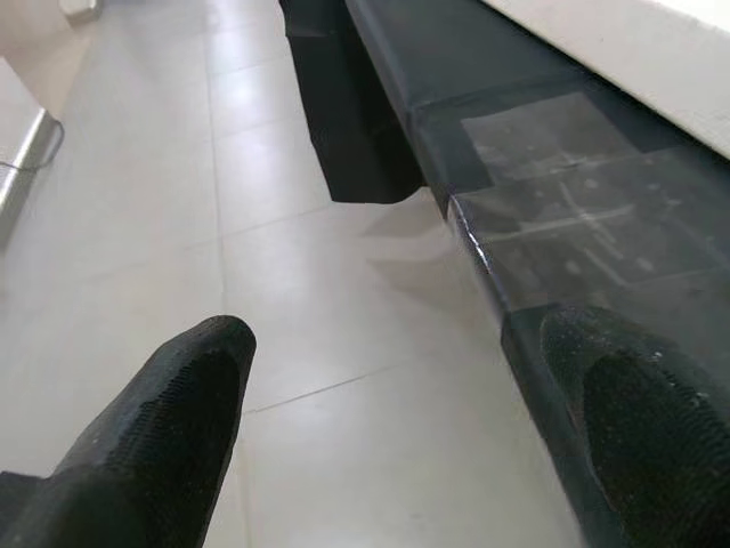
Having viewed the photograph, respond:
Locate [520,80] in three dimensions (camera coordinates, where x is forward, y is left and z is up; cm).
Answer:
(29.5, -8.9, 12.3)

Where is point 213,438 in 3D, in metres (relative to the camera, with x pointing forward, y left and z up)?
(0.078, 0.027, -0.027)

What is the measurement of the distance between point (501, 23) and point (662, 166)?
17.0cm

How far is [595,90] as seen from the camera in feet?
0.911

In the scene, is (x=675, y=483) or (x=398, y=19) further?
(x=398, y=19)

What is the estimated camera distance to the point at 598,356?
82 mm

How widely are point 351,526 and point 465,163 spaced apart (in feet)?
2.385

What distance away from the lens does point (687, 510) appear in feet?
0.208

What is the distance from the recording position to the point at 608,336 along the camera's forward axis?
0.273 feet

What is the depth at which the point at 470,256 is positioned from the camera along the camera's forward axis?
0.725 ft

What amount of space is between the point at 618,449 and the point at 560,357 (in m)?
0.022

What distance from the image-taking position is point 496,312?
199 mm

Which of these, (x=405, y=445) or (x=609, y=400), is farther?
(x=405, y=445)

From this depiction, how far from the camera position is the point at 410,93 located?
30.1 cm

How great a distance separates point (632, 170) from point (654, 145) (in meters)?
0.023

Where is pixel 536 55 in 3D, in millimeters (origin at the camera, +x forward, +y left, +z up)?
(308, -104, 145)

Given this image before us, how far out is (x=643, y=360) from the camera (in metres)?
0.074

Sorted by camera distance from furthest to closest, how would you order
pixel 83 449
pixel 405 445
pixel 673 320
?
pixel 405 445, pixel 673 320, pixel 83 449

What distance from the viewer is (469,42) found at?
0.327 metres

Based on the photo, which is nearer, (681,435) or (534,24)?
(681,435)

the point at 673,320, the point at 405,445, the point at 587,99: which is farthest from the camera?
the point at 405,445

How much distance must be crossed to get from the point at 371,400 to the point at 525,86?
758 millimetres
